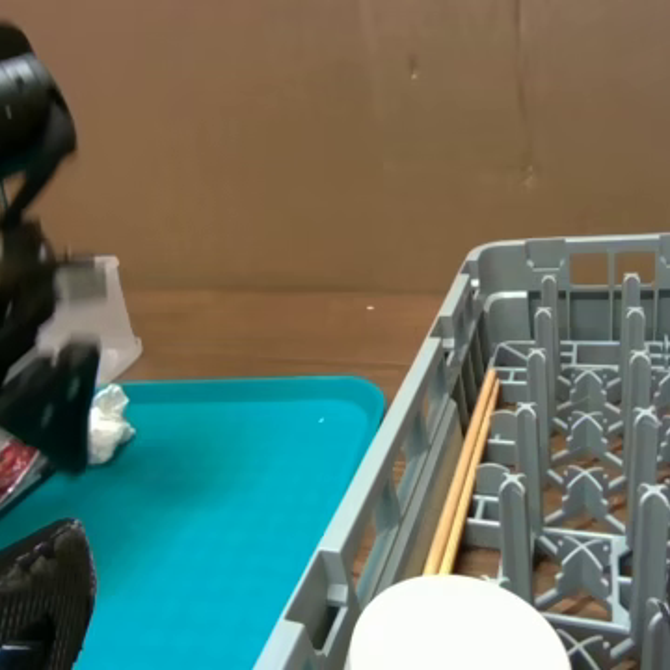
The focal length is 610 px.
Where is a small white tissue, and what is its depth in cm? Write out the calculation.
Position in the image: (112, 430)
Endpoints: (112, 384), (112, 456)
Apparent size = 456 − 384 = 72 px
Physical size ≈ 5.7 cm
Depth = focal length × physical size ÷ apparent size = 610 × 5.7 ÷ 72 = 48.3 cm
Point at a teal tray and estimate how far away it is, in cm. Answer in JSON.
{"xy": [207, 505], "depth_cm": 39.8}
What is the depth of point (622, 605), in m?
0.275
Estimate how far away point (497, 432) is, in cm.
38.9
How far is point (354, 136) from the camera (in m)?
0.618
